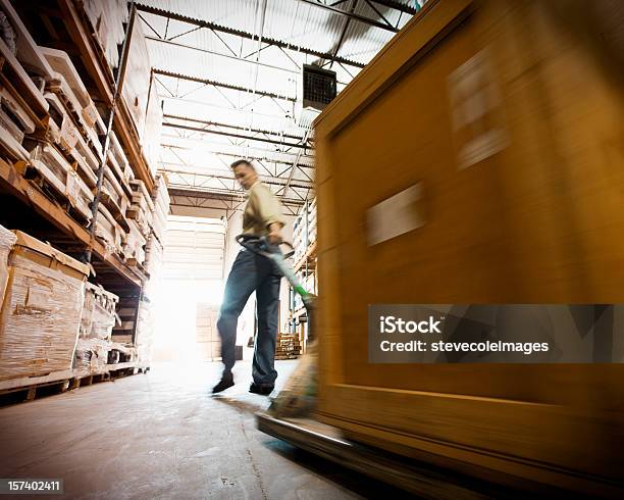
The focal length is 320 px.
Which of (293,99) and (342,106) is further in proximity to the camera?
(293,99)

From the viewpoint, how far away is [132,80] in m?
3.86

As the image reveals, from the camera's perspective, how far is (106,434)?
1.29 m

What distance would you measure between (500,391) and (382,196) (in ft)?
1.90

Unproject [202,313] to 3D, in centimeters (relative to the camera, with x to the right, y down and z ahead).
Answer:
(-387, 225, 1141)

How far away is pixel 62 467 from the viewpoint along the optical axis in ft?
3.01

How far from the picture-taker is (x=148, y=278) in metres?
4.94

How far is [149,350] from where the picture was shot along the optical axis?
527 centimetres

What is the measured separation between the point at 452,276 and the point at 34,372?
258cm

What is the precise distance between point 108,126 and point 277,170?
1015 centimetres

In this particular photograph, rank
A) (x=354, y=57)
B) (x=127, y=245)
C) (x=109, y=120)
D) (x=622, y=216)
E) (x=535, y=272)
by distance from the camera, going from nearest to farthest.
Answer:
(x=622, y=216)
(x=535, y=272)
(x=109, y=120)
(x=127, y=245)
(x=354, y=57)

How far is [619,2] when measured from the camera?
20.4 inches

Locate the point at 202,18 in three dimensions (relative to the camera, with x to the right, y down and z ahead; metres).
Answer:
(-2.30, -4.85, 6.79)

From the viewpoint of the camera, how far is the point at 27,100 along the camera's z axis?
2006mm

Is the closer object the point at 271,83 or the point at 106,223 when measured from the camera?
the point at 106,223

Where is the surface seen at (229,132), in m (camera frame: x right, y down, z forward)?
(-2.69, -3.86, 10.59)

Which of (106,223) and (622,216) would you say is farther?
(106,223)

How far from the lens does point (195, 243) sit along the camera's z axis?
13203mm

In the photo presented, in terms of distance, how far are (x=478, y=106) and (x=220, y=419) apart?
63.0 inches

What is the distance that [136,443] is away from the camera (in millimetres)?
1166

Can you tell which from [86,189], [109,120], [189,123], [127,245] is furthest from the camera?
[189,123]

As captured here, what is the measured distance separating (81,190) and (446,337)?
10.2 feet

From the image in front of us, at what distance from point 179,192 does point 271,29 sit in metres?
8.90
